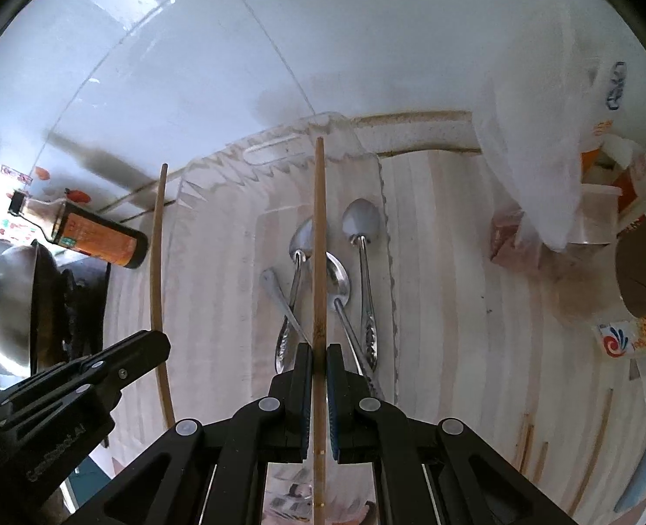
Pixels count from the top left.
Measure how far the spoons seen at (359, 222) and the spot at pixel (427, 267) are from each other. No need to be exact.

Approximately 0.07m

Ranking the spot at pixel (476, 125) and the spoons seen at (359, 222) by distance from the camera, which comes out farther?

The spoons seen at (359, 222)

Which sits in front relative to the camera, the spot at pixel (298, 441) or the spot at pixel (353, 481)?

The spot at pixel (298, 441)

camera to the spot at pixel (384, 491) distance pls
No need to be exact.

Approximately 0.04m

